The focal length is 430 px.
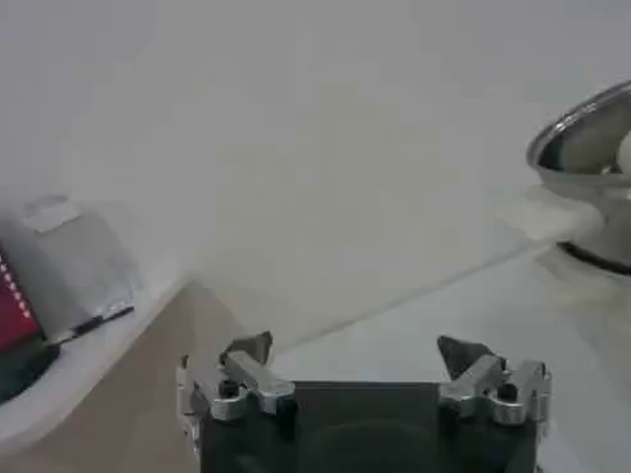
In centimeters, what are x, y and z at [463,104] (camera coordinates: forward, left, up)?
(59.9, -21.3, 18.9)

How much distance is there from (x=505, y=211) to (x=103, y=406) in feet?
2.676

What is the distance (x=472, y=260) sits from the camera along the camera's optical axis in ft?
2.182

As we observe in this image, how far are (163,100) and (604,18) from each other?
0.628 meters

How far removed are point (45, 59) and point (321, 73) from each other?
1.354 feet

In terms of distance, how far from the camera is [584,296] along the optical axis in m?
0.302

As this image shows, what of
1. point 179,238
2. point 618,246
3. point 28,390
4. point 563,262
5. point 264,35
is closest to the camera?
point 618,246

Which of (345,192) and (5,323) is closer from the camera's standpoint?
(345,192)

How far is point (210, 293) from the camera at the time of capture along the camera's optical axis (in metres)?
0.735

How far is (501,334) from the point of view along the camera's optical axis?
0.508m

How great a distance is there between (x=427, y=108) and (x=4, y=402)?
25.97 inches

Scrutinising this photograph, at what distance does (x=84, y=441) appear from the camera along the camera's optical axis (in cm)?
85.1

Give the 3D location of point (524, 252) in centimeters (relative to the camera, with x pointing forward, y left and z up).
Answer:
(63.8, -32.4, -2.5)

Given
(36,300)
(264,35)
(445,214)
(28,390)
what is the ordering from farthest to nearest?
1. (36,300)
2. (445,214)
3. (264,35)
4. (28,390)

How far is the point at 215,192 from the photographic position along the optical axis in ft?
2.226

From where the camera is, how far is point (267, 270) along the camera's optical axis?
71.0 cm

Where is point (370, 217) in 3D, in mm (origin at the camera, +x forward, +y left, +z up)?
(663, -87, 29)

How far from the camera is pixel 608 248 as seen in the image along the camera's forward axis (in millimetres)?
283

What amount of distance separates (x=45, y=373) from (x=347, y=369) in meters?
0.392

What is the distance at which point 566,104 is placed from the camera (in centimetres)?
58.6

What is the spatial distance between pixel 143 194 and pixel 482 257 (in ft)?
1.812

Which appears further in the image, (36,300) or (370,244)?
(36,300)

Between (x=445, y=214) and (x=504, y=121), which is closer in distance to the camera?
(x=504, y=121)
